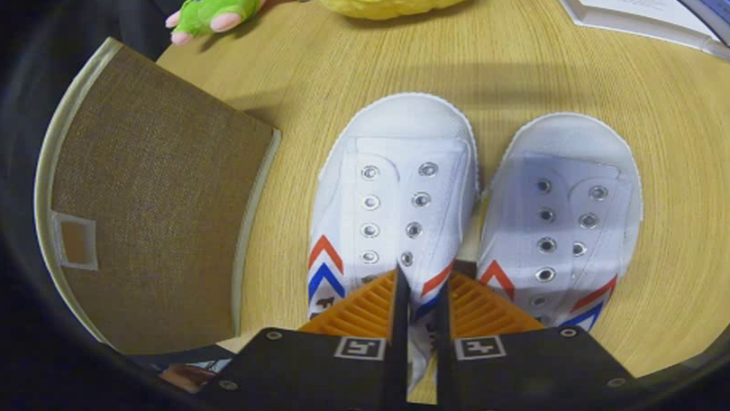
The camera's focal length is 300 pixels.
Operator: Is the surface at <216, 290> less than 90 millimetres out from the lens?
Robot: nope
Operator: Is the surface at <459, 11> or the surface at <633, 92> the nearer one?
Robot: the surface at <633, 92>
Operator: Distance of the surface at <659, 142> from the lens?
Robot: 121 millimetres
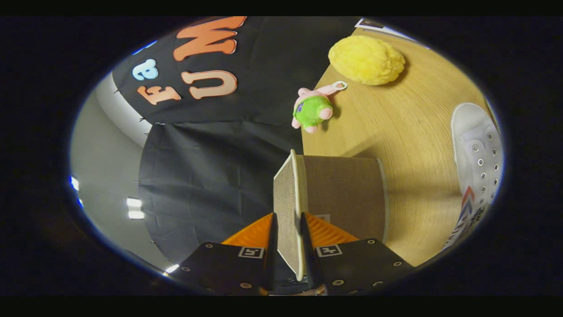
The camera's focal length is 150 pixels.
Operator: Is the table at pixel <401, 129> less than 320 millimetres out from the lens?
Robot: yep
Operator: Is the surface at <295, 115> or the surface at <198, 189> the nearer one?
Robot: the surface at <295, 115>
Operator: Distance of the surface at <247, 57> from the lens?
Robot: 452 millimetres
